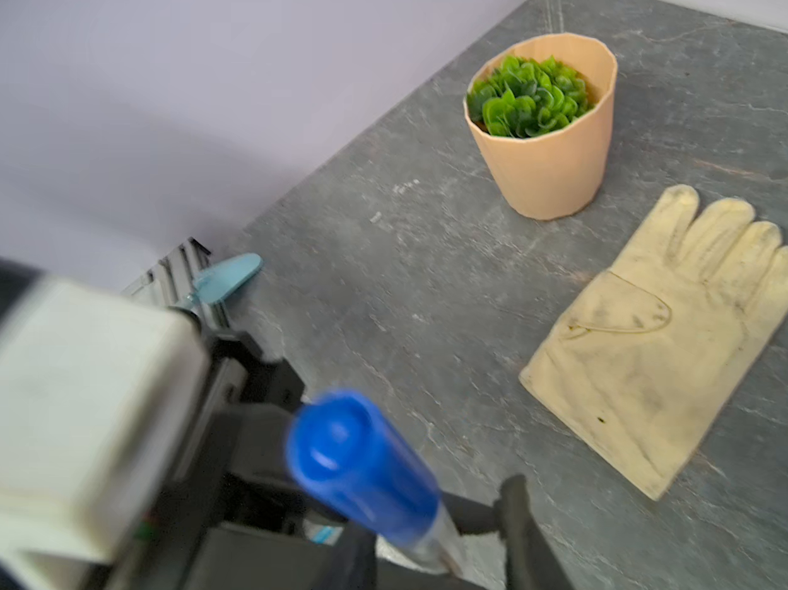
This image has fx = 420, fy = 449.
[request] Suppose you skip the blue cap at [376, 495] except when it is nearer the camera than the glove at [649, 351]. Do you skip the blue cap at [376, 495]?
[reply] No.
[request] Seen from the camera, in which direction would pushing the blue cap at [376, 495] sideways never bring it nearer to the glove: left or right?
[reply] Left.
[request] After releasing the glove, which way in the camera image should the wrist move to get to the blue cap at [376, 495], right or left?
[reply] Left.
